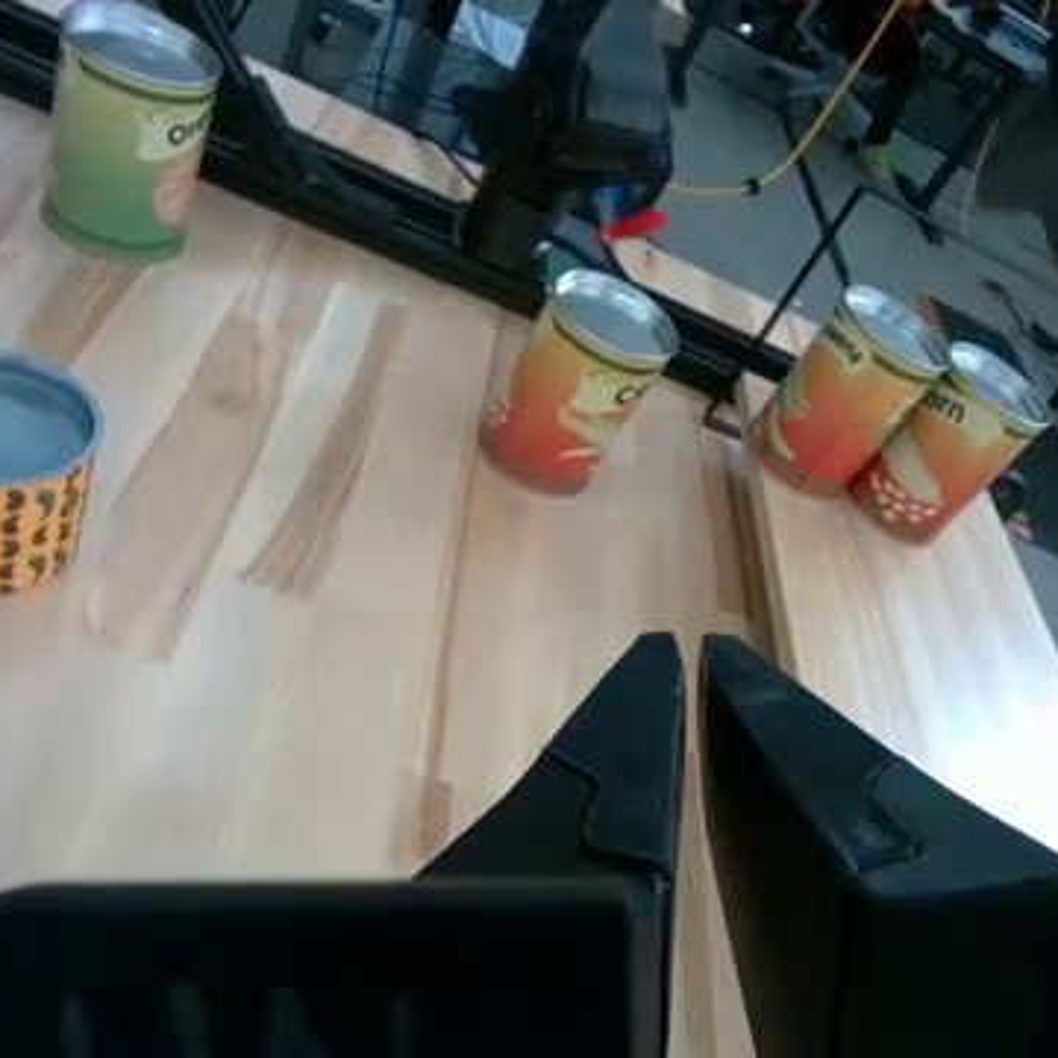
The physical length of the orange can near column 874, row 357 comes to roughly 4.4in.
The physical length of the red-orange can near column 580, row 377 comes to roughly 4.5in.
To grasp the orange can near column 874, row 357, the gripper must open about 2.4in.
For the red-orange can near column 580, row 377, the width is 2.4in.
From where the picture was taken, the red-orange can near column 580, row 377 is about 18.0in away.
